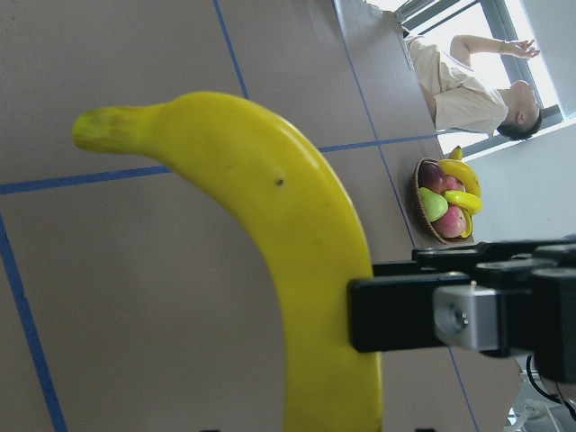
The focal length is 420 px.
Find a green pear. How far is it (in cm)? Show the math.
Location: (435, 204)
Edges: (430, 190), (439, 218)
Apparent size = sqrt((439 - 430)^2 + (218 - 190)^2) = 29 px
Real size ≈ 6.9 cm
Depth = focal length * real size / apparent size = 420 * 6.9 / 29 = 99.9 cm
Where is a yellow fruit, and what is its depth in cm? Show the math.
Location: (235, 148)
Edges: (165, 103), (382, 402)
Apparent size = sqrt((382 - 165)^2 + (402 - 103)^2) = 369 px
Real size ≈ 12.2 cm
Depth = focal length * real size / apparent size = 420 * 12.2 / 369 = 13.9 cm
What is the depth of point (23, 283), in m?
0.390
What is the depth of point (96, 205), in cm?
45.9
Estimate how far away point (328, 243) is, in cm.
13.1
